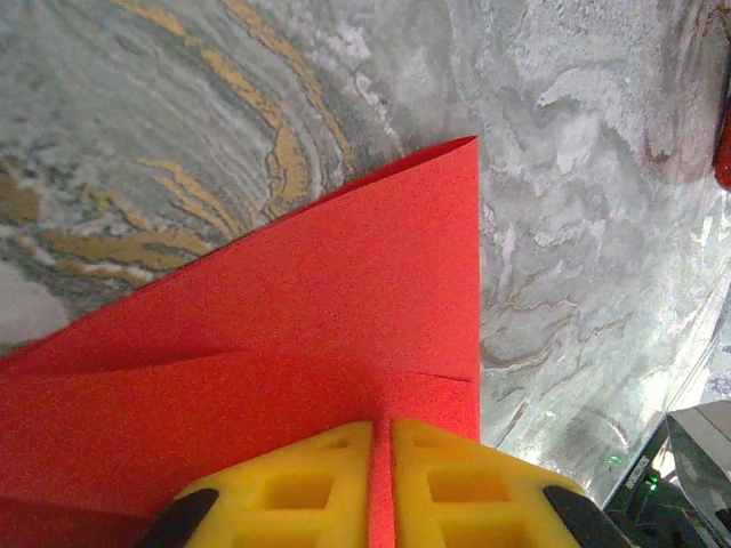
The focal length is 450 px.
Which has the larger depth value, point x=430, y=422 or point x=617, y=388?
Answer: point x=617, y=388
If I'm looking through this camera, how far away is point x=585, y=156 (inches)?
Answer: 5.0
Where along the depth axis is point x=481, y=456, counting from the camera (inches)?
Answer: 2.8
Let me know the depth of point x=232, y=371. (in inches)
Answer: 2.5
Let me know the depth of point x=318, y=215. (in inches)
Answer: 2.6
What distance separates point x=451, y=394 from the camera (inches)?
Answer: 4.3
